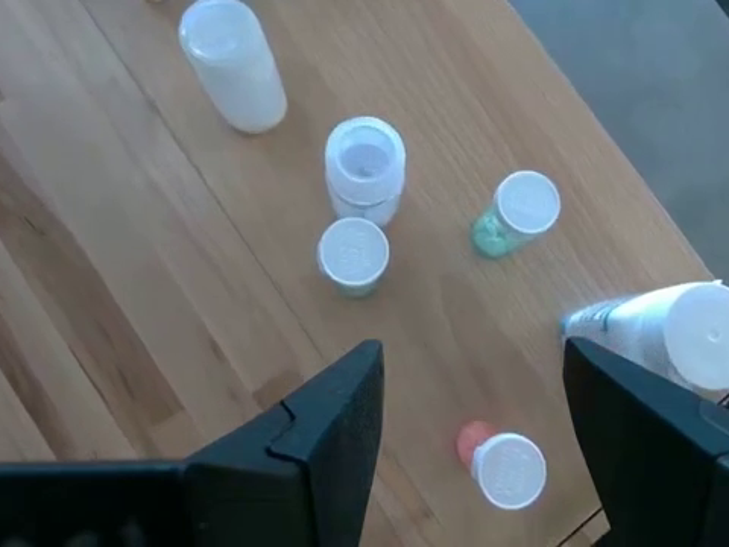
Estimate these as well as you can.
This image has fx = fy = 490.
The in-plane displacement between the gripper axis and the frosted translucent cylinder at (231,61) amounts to 9.2 cm left and 6.7 cm up.
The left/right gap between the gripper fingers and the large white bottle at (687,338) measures 7.9 cm right.
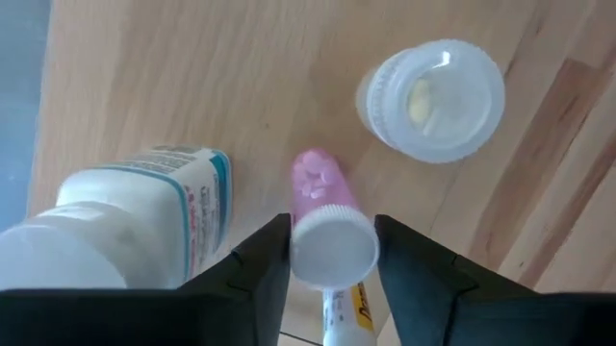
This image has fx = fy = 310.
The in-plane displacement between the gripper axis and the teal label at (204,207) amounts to 4.7 cm left and 0.7 cm up.
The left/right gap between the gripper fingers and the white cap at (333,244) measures 0.3 cm left.
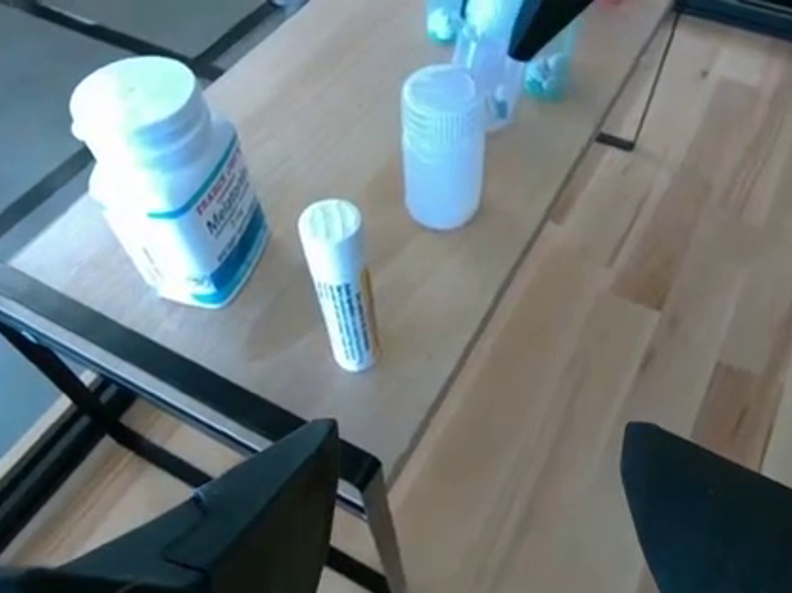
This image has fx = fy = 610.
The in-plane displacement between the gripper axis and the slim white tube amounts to 4.0 cm left and 1.1 cm up.
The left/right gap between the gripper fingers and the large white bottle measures 9.6 cm left.
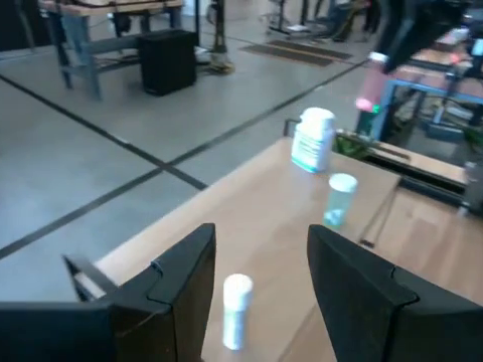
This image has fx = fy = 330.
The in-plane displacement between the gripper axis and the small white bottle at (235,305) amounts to 1.1 cm left and 10.0 cm down.
